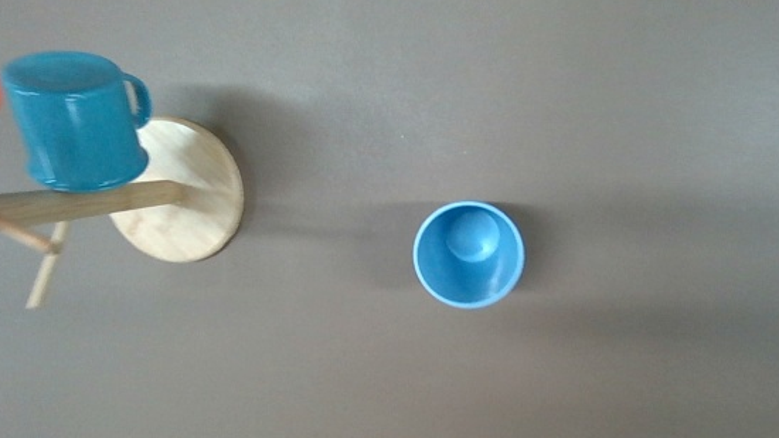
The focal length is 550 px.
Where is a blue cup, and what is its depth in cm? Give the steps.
Pixel: (77, 119)
Opposite edges: (77, 53), (77, 190)
Size in pixels = 190 - 53 = 137 px
Actual size ~ 9.0 cm
Distance from the camera = focal length * actual size / size in pixels = 550 * 9.0 / 137 = 36.1 cm
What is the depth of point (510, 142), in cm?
47.3
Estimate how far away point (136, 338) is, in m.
0.547
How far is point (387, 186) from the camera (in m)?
0.491
